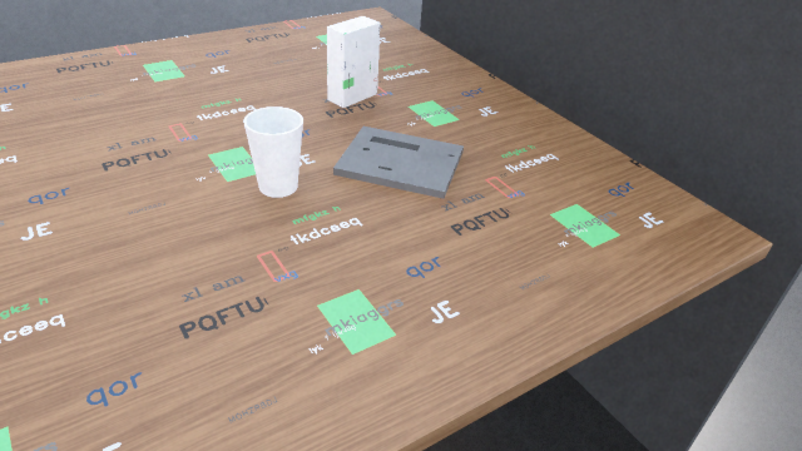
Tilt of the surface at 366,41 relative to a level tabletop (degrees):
90°
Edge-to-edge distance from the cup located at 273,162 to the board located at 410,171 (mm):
58 mm
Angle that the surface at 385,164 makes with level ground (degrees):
1°
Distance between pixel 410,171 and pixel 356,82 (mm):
268 mm
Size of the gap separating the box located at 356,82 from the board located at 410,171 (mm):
95 mm
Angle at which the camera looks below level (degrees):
38°
